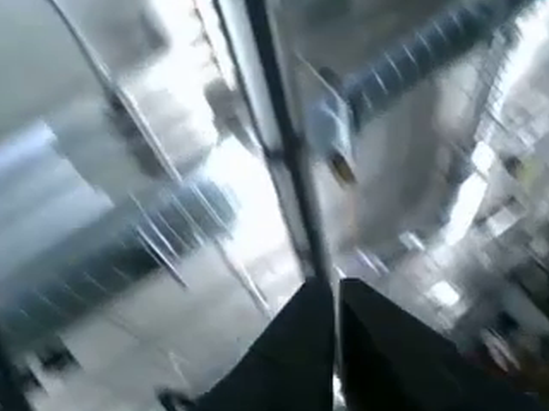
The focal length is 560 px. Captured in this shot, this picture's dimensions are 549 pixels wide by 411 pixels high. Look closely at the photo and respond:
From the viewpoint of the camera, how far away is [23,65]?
4.006 feet

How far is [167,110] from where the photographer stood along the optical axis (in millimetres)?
1498

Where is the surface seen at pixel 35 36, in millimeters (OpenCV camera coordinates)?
(-510, -361, 1188)

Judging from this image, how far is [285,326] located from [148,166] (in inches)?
61.81

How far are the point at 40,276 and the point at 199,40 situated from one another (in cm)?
86.9

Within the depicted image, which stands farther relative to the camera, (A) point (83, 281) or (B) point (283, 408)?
(A) point (83, 281)

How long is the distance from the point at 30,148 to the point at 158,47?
40.4cm

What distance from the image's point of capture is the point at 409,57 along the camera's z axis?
1813mm

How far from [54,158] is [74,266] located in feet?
1.416

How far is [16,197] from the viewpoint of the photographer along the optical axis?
145.2 centimetres

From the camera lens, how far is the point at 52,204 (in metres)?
1.525

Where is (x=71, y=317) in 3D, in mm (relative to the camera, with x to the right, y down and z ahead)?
(-680, 377, 1865)

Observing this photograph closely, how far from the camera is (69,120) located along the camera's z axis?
1.374m

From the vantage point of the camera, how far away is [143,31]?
1.304 m

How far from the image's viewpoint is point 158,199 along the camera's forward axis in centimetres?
171.1

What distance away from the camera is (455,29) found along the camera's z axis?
182.8 centimetres

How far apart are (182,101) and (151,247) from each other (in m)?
0.552

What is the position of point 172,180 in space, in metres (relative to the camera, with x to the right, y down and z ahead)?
(-0.307, -0.075, 1.682)

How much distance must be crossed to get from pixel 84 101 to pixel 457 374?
141.1cm

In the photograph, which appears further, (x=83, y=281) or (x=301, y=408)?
(x=83, y=281)
